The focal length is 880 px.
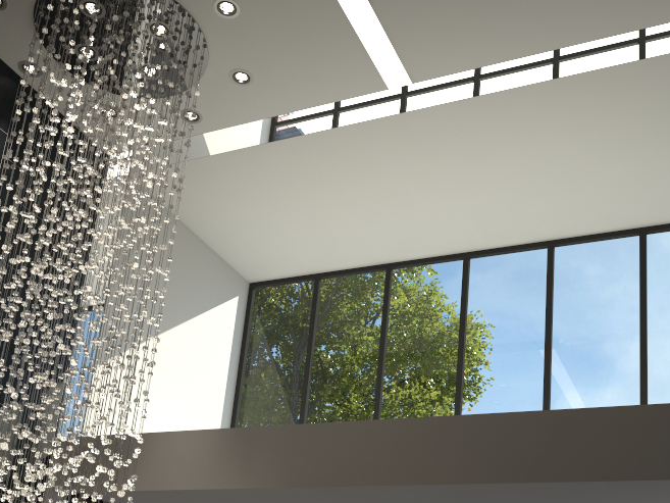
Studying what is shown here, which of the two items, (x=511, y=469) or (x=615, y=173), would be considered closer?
(x=511, y=469)

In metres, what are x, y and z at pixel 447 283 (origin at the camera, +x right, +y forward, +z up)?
(1.17, 9.38, -0.34)

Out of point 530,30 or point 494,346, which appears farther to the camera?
point 494,346

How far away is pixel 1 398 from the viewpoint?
6.75 metres

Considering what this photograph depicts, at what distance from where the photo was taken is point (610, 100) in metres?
7.24

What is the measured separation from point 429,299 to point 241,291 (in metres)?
2.28

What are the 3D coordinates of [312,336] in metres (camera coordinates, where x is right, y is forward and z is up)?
(-0.25, 9.76, -0.93)

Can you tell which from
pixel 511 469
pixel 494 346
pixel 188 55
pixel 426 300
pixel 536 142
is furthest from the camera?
pixel 426 300

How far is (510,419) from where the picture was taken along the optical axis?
588 centimetres

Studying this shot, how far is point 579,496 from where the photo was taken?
5.79m

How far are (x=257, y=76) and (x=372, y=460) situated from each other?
318cm

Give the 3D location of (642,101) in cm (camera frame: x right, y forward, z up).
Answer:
(236, 721, 111)

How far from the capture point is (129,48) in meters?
6.40

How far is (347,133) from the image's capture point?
25.9 ft

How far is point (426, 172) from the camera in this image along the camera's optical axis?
8276 mm

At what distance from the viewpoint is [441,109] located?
751 cm

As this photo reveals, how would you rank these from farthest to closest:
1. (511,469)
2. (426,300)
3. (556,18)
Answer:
(426,300) → (556,18) → (511,469)

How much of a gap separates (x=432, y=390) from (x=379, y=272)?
62.4 inches

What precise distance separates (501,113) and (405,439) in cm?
285

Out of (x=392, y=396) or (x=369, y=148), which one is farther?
(x=392, y=396)

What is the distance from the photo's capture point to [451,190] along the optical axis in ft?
27.8

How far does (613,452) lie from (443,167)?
11.3ft

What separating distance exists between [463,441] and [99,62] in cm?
381
